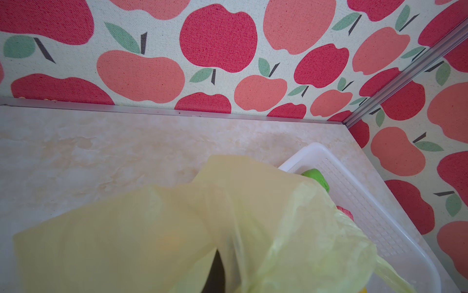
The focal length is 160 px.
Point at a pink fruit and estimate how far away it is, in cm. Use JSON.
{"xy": [143, 78], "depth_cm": 40.2}
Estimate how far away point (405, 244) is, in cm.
36.6
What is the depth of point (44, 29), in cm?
28.9
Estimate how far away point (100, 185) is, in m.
0.314
